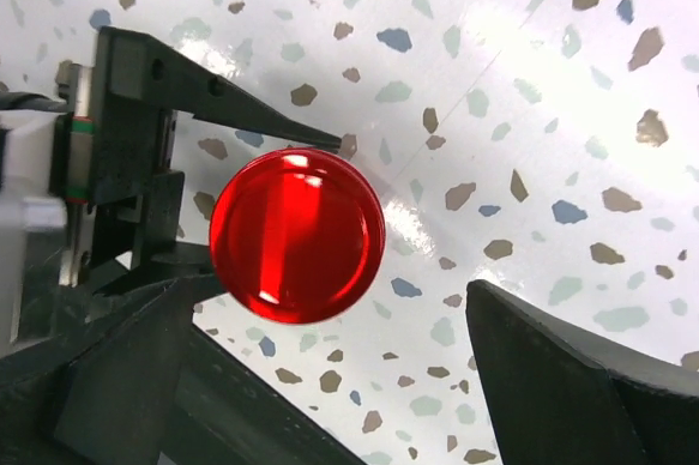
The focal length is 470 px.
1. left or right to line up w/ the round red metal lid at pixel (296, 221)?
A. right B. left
B
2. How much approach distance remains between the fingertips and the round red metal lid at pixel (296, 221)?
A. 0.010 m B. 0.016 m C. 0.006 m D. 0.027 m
D
